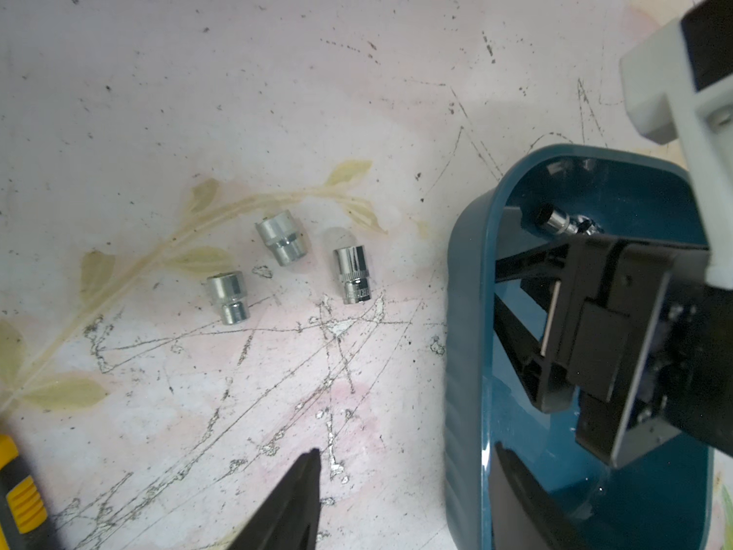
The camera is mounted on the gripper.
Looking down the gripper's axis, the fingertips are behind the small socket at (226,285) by 78 mm.
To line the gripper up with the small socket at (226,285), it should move 86 mm left and 17 mm up.
